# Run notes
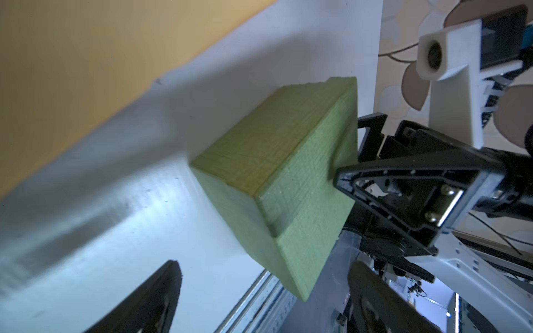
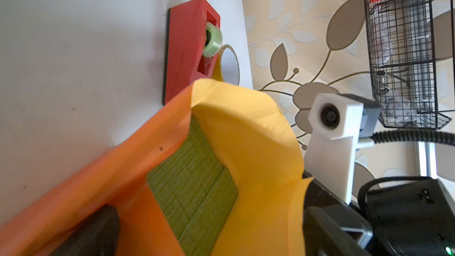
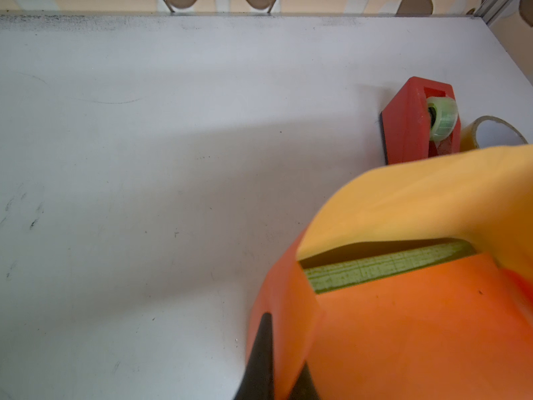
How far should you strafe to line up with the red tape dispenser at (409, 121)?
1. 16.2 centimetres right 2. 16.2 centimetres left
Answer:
1.
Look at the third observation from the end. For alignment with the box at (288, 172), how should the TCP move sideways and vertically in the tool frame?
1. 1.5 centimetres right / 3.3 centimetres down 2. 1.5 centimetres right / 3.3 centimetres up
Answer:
2.
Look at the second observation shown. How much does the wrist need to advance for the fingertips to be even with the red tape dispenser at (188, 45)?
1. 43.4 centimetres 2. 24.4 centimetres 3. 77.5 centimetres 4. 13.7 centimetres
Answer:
2.
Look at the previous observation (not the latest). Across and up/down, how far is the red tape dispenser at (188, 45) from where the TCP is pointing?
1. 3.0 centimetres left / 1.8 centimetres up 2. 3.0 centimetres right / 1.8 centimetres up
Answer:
1.
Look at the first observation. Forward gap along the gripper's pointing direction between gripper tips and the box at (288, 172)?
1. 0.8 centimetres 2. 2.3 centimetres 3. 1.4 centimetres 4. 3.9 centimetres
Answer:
4.
